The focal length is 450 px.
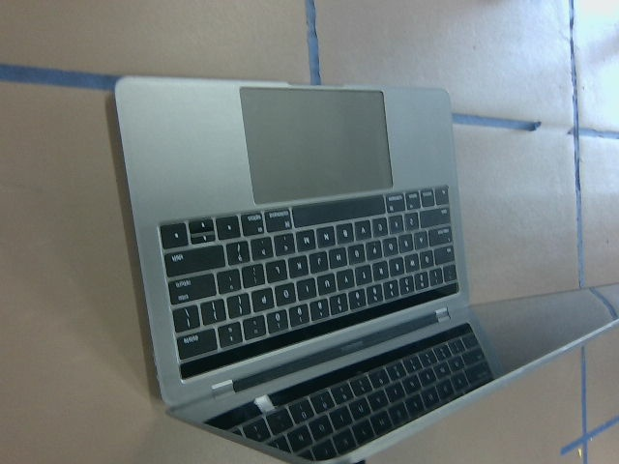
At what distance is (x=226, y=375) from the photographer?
0.316 metres

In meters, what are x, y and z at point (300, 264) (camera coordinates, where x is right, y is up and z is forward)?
(-0.007, -0.023, 0.348)

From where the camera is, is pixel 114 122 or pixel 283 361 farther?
pixel 283 361

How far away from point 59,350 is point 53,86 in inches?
6.22

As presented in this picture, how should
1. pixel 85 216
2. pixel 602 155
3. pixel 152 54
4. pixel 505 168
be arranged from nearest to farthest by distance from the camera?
1. pixel 85 216
2. pixel 152 54
3. pixel 505 168
4. pixel 602 155

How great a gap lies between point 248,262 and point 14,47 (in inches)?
7.54

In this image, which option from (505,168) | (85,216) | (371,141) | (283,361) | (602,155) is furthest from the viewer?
(602,155)

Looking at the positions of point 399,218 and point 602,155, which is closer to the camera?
point 399,218

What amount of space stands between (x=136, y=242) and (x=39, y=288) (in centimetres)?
6.0

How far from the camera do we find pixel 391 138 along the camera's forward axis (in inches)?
15.67

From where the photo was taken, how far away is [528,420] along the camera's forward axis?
52.0cm

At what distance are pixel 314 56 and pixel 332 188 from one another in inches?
4.26

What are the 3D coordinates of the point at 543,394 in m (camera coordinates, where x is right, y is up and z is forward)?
(0.278, -0.191, 0.536)

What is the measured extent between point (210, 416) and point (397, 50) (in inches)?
13.56

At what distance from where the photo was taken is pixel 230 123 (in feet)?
1.045

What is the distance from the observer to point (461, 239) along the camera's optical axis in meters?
0.445

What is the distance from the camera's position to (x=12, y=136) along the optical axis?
25.7cm

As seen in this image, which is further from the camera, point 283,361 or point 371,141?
point 371,141

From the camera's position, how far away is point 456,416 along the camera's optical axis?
455 millimetres

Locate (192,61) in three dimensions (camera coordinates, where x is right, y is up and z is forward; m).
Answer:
(-0.081, 0.120, 0.312)

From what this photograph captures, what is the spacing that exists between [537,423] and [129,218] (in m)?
0.510

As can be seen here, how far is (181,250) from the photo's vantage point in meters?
0.300

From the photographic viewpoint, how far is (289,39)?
0.353m
